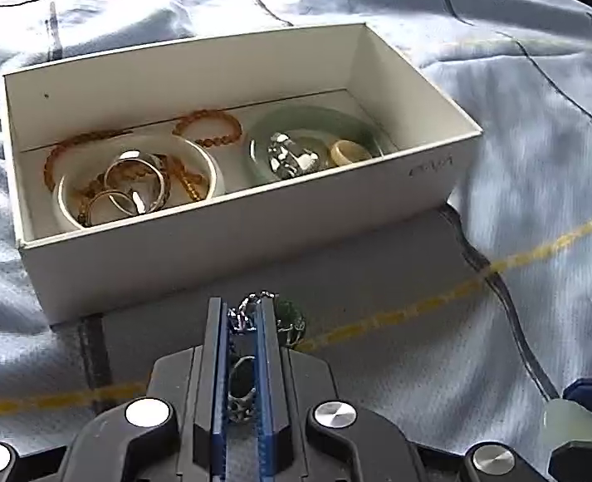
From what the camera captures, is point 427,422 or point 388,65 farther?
point 388,65

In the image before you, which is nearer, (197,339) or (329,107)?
(197,339)

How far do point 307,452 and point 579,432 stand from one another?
0.392ft

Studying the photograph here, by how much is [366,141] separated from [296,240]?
8.2 centimetres

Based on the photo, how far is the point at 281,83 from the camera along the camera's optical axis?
10.12 inches

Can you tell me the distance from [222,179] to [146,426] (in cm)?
13.4

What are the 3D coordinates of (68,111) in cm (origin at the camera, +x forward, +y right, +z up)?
(20.6, -10.1, 5.6)

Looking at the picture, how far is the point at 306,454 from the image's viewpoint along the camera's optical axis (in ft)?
0.257

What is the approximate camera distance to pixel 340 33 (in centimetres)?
24.9

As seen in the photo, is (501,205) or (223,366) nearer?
(223,366)

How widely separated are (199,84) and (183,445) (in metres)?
0.191

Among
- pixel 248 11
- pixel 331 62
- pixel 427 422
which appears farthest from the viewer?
pixel 248 11

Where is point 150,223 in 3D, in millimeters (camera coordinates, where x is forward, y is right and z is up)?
(148, -43, 5)

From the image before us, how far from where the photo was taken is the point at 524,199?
25.8 centimetres

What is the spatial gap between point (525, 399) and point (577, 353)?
0.040 meters

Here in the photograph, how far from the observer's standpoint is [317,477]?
2.92 inches

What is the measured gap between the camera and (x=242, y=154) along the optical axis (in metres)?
0.232

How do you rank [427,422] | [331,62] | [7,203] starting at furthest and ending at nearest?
[331,62] → [7,203] → [427,422]

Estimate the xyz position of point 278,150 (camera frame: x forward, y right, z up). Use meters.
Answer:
(0.217, -0.007, 0.038)

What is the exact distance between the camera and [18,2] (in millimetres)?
310

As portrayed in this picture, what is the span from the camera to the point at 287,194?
170 mm

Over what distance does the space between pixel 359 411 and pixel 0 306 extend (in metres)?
0.138

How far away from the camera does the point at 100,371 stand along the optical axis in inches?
6.14
